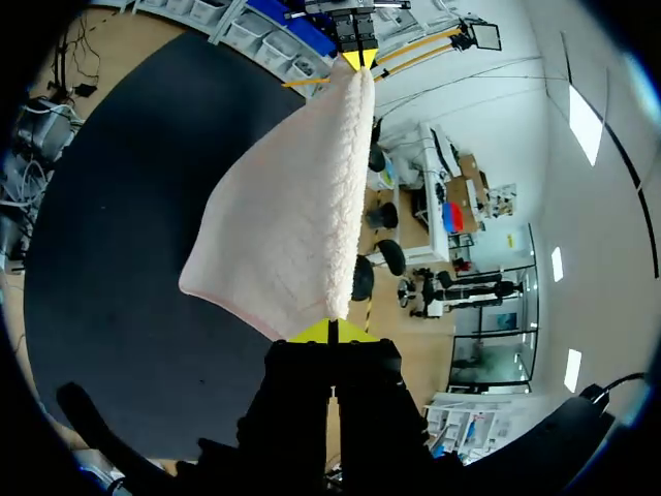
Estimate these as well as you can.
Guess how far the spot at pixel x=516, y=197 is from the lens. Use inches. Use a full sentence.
From the lens, the spot at pixel x=516, y=197 is about 97.5 in away.
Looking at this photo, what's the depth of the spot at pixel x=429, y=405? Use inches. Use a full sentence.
The depth of the spot at pixel x=429, y=405 is 99.6 in.
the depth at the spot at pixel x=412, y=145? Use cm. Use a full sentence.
Relative to the camera, the spot at pixel x=412, y=145 sits at a depth of 212.2 cm.
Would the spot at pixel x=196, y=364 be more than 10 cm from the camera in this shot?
yep
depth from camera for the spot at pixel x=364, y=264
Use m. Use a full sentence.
The spot at pixel x=364, y=264 appears at a camera distance of 1.357 m.
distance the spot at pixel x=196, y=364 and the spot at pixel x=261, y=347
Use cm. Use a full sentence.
The vector from the spot at pixel x=196, y=364 to the spot at pixel x=261, y=347 has a length of 16.5 cm.
